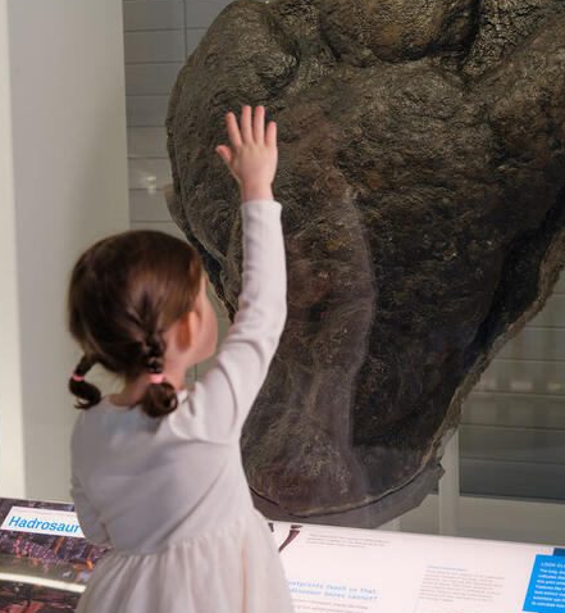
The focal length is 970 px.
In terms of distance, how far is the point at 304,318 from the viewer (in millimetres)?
1687

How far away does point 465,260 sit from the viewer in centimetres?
161

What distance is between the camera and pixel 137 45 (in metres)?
1.96

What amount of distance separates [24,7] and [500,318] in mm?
1174

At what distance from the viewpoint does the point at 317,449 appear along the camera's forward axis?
175 cm

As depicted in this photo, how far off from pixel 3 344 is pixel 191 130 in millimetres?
676

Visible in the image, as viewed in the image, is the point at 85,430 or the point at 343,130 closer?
the point at 85,430

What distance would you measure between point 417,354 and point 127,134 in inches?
31.0

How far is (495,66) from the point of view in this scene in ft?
5.10

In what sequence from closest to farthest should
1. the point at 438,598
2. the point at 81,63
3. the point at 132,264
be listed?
1. the point at 132,264
2. the point at 438,598
3. the point at 81,63

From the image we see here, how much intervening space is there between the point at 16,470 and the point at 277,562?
1177mm

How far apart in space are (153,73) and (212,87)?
287mm

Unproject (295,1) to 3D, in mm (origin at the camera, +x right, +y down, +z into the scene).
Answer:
(23, -539, 1712)

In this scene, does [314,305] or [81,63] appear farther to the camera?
[81,63]

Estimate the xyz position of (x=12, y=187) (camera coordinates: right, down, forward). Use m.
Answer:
(-0.56, -0.24, 2.03)

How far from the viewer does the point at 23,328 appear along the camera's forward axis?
6.85ft

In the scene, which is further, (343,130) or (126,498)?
(343,130)

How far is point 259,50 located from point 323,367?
562mm

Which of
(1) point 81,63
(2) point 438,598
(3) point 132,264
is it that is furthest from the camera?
(1) point 81,63

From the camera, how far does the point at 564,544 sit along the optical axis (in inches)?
68.0

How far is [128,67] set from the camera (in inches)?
78.7

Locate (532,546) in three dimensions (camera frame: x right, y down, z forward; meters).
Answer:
(0.42, 0.40, 1.62)

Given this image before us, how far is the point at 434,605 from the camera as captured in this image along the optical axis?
1.51m
